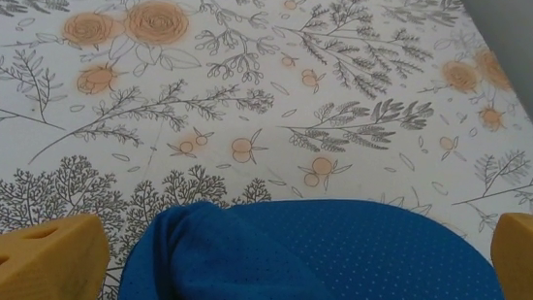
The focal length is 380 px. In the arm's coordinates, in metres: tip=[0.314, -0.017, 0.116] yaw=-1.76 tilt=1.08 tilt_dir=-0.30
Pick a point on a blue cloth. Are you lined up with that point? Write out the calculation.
Blue cloth: at (333, 263)
Spot straight below the gripper: (267, 277)
Offset right in the image ≈ 0.031 m
Offset up in the image ≈ 0.009 m
Image right, in the arm's axes = (cos(yaw), sin(yaw)) = (cos(-1.76), sin(-1.76)) = (-0.188, -0.982)
Image up, in the arm's axes = (-sin(yaw), cos(yaw)) = (0.982, -0.188)
Move = offset right · image right + offset up · image up = 0.031 · (-0.188, -0.982) + 0.009 · (0.982, -0.188) = (0.003, -0.032) m
Goal = tip + move = (0.314, -0.017) + (0.003, -0.032) = (0.317, -0.049) m
Distance to move = √(0.003² + (-0.032)²) = 0.032 m
Lined up (within 0.02 m)? 0.032 ≥ 0.02, so no
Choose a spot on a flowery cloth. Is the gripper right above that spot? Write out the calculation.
Flowery cloth: at (226, 33)
Spot straight below the gripper: (267, 277)
Offset right in the image ≈ -0.030 m
Offset up in the image ≈ 0.157 m
Image right, in the arm's axes = (cos(yaw), sin(yaw)) = (cos(-1.76), sin(-1.76)) = (-0.188, -0.982)
Image up, in the arm's axes = (-sin(yaw), cos(yaw)) = (0.982, -0.188)
Move = offset right · image right + offset up · image up = -0.030 · (-0.188, -0.982) + 0.157 · (0.982, -0.188) = (0.160, 0.000) m
Goal = tip + move = (0.314, -0.017) + (0.160, 0.000) = (0.474, -0.017) m
Distance to move = √(0.160² + 0.000²) = 0.160 m
Lined up (within 0.02 m)? 0.160 ≥ 0.02, so no
